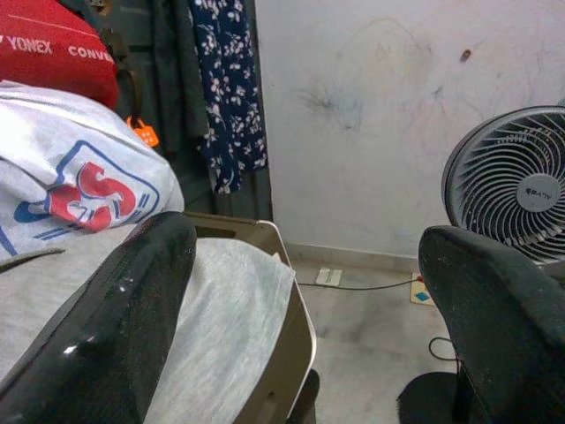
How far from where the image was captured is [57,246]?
0.983 feet

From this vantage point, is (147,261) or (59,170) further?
(59,170)

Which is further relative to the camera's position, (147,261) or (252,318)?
(252,318)

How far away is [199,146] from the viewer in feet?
3.266

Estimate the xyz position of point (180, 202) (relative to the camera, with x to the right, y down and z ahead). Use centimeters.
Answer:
(-14.5, -1.2, 50.2)

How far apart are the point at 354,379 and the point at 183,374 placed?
940mm

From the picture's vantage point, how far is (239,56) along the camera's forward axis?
1.173m

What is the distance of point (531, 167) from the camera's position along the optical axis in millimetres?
576

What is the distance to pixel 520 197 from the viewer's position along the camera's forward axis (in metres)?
0.581

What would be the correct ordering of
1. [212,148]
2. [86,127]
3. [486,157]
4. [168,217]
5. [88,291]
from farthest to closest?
[212,148]
[486,157]
[86,127]
[168,217]
[88,291]

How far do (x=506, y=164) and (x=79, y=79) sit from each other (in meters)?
0.637

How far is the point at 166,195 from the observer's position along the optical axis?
0.444 m

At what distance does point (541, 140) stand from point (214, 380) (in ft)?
1.972

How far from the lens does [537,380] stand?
59mm

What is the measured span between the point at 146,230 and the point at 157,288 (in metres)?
0.015

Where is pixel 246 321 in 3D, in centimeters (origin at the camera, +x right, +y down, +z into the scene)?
(-3.1, 8.9, 29.1)

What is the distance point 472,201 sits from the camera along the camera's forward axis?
2.008 feet

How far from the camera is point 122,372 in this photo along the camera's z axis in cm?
6.2

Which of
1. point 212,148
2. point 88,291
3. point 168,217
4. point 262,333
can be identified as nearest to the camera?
point 88,291

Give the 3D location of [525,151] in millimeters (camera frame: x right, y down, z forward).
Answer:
(386, -96, 573)

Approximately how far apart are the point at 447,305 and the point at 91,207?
1.109ft

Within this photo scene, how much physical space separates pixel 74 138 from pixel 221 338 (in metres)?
0.256
